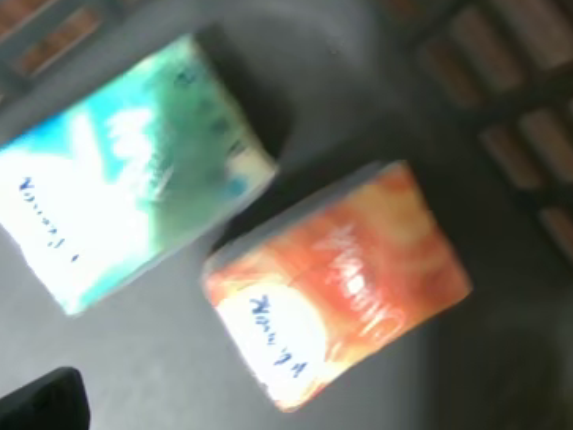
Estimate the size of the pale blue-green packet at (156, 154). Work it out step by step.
True size: about 7.3 cm
Opposite edges: (17, 244), (234, 105)
Size in pixels = sqrt((234 - 17)^2 + (244 - 105)^2) = 258 px
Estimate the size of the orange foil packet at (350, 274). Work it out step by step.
True size: about 7.4 cm
Opposite edges: (234, 343), (436, 225)
Size in pixels = sqrt((436 - 234)^2 + (343 - 225)^2) = 234 px
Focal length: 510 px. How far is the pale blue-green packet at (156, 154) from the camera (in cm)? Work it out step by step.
Depth = focal length * true size / size in pixels = 510 * 7.3 / 258 = 14.4 cm
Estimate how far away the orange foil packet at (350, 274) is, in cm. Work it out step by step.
Depth = focal length * true size / size in pixels = 510 * 7.4 / 234 = 16.1 cm
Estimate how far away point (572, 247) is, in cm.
18.1
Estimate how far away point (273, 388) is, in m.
0.162
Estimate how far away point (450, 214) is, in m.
0.192
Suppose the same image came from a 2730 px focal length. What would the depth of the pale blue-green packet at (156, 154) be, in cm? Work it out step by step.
Depth = focal length * true size / size in pixels = 2730 * 7.3 / 258 = 77.2 cm
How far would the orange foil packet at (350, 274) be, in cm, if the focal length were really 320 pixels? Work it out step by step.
Depth = focal length * true size / size in pixels = 320 * 7.4 / 234 = 10.1 cm
